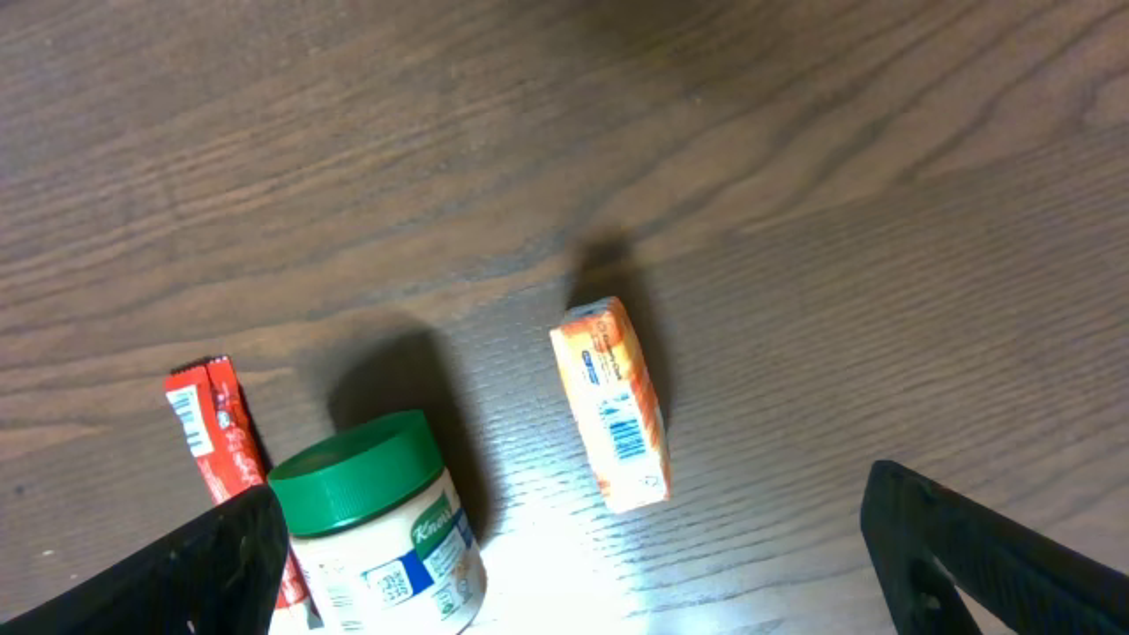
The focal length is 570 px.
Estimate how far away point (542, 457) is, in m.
0.267
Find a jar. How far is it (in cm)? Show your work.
Location: (381, 538)
Edges: (302, 572), (459, 508)
Apparent span = √((459 - 302)² + (572 - 508)²) = 170 px
Actual span ≈ 6.2 cm
Distance from the camera = focal length × actual span / apparent span = 570 × 6.2 / 170 = 20.8 cm
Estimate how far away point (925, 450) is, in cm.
25.4
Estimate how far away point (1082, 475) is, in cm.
25.1
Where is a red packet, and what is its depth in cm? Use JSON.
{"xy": [201, 387], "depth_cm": 26.9}
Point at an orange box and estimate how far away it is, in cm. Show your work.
Location: (605, 378)
Edges: (575, 418), (653, 393)
Apparent span = √((653 - 575)² + (418 - 393)²) = 82 px
Actual span ≈ 3.0 cm
Distance from the camera = focal length × actual span / apparent span = 570 × 3.0 / 82 = 20.9 cm
